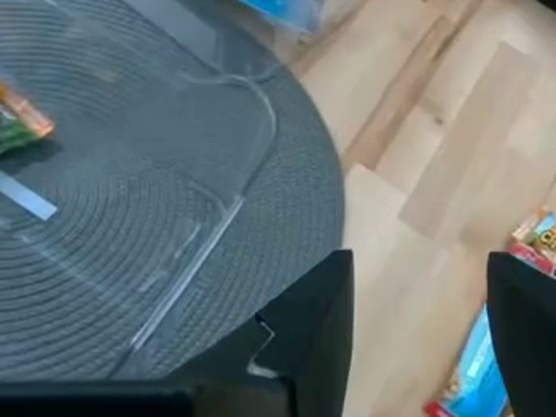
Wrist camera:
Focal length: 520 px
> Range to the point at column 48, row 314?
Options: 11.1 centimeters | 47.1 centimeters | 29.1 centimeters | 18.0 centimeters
29.1 centimeters
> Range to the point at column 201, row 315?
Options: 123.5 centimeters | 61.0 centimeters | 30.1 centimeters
30.1 centimeters
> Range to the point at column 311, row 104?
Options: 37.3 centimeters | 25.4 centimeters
37.3 centimeters
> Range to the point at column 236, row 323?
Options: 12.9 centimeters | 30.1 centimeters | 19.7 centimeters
30.1 centimeters
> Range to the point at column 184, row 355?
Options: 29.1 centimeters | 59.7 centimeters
29.1 centimeters
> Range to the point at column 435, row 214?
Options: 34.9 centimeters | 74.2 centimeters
34.9 centimeters
